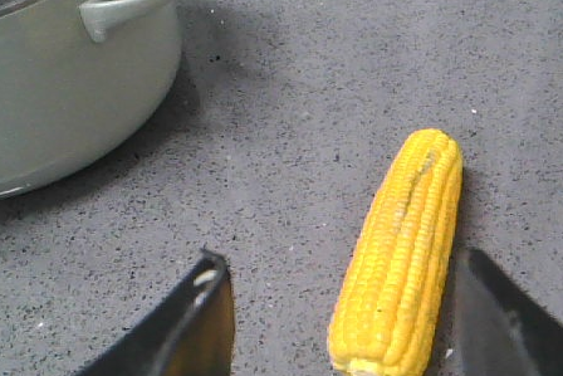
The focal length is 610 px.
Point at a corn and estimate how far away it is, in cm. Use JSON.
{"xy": [401, 252], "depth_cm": 29.8}
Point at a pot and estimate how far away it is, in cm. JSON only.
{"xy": [47, 77], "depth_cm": 33.3}
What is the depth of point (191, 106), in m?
0.451
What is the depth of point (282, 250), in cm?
35.9
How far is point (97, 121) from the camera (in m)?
0.371
